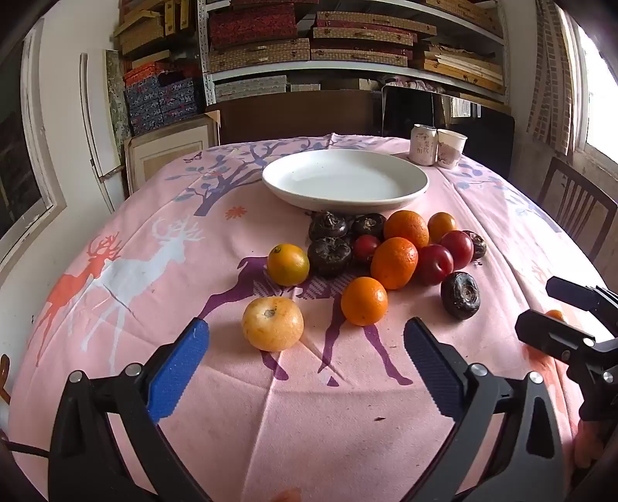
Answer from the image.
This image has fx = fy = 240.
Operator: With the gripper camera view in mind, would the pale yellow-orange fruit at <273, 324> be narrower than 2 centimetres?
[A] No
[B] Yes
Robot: A
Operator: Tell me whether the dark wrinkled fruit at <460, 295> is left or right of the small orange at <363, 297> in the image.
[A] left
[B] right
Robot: B
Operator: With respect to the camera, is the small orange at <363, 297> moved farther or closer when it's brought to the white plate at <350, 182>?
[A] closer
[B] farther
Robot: B
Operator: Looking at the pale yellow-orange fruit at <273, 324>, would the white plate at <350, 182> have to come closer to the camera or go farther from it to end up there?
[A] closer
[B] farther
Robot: A
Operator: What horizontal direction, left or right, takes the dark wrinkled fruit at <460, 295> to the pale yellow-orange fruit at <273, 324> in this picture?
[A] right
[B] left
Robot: B
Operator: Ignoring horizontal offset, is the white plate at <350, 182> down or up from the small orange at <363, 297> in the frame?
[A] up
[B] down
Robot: A
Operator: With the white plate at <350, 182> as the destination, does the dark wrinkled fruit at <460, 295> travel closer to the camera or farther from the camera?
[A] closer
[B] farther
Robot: B
